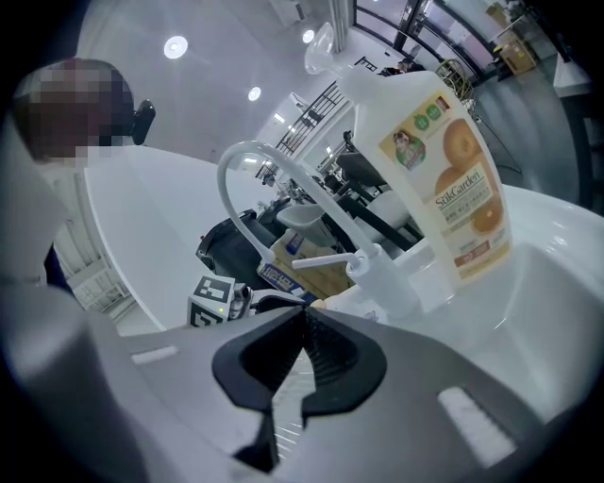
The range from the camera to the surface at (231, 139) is 153.6 inches.
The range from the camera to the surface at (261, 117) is 162.0 inches.
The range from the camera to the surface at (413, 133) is 3.1 inches.
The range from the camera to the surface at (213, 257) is 28.8 inches.
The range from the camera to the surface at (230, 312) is 7.3 inches.
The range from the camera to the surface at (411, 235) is 34.4 inches.
